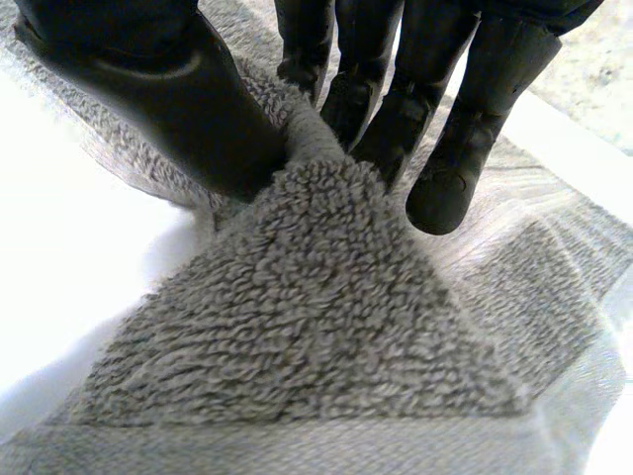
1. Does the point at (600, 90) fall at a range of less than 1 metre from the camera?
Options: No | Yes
Yes
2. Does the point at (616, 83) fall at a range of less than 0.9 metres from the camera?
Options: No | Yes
Yes
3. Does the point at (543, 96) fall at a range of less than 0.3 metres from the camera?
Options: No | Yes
No
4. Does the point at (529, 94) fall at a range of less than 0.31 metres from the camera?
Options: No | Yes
No
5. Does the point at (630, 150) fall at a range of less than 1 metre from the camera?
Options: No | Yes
Yes
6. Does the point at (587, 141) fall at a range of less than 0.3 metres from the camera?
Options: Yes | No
No
